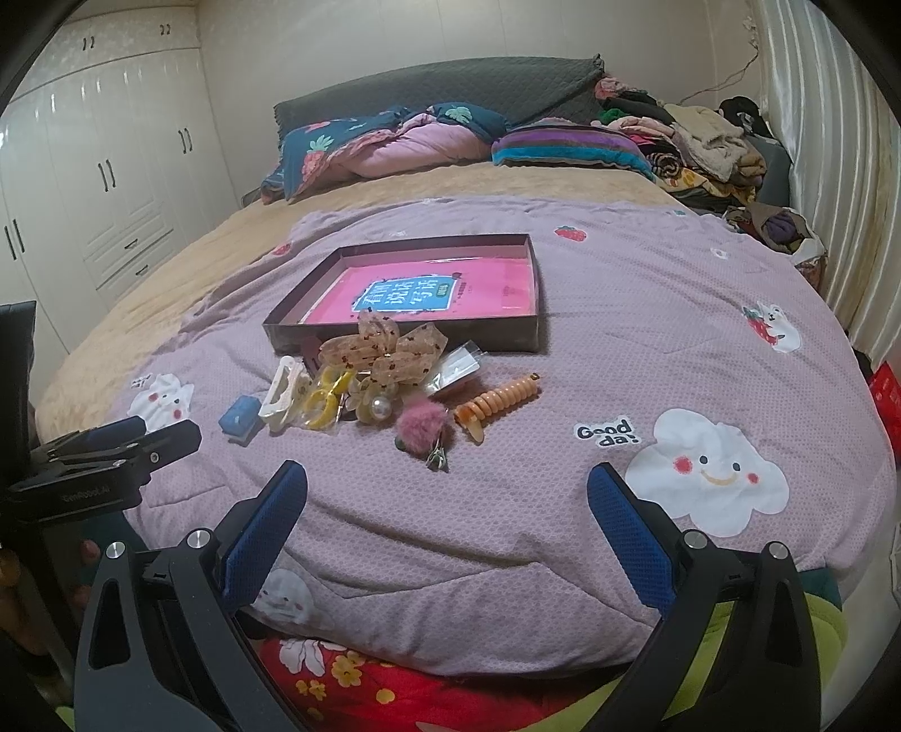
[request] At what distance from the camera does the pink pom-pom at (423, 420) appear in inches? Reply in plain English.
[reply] 9.5 inches from the camera.
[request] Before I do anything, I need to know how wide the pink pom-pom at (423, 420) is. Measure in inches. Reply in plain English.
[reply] Just about 1.2 inches.
